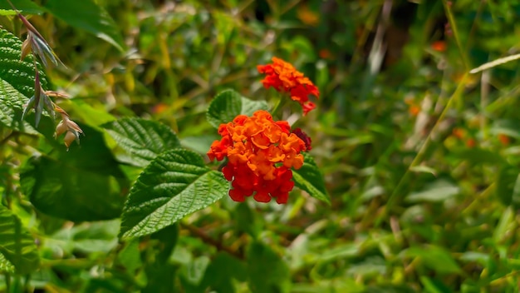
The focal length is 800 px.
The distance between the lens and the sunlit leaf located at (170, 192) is 28.6 cm.
